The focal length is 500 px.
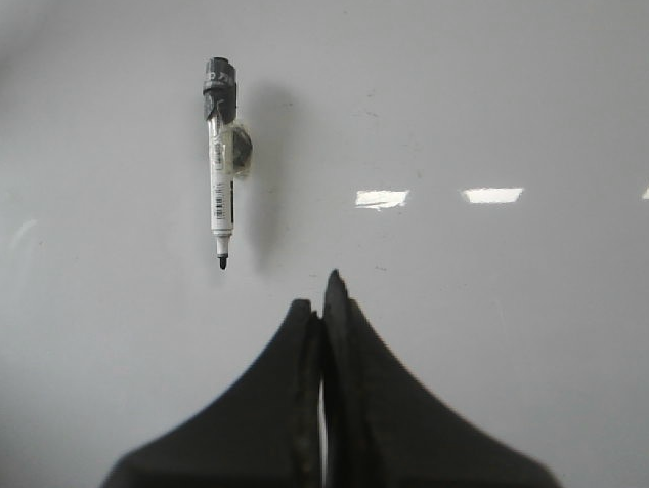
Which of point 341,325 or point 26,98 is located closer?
point 341,325

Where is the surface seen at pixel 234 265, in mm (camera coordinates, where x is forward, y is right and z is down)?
(341, -61, 14)

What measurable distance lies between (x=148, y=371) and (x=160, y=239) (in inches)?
3.46

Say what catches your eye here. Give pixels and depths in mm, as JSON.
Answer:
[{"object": "uncapped marker", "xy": [220, 161], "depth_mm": 309}]

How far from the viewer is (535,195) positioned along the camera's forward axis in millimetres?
341

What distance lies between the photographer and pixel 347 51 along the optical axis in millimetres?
339

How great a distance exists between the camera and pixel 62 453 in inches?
13.42

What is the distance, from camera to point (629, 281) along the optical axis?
1.118ft

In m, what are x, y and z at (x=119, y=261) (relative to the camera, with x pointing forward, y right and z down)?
(0.340, -0.138, 0.012)

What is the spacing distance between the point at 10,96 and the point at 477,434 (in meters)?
0.377

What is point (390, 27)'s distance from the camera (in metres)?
0.340

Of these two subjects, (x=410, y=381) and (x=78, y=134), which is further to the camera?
(x=78, y=134)

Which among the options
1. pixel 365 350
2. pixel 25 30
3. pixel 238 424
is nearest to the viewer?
pixel 238 424

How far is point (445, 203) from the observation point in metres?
0.340

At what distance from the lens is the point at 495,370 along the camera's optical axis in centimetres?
34.0

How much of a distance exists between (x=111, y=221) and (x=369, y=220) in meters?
0.174

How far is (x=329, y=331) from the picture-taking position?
110 mm

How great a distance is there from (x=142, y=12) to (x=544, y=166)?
0.292 m
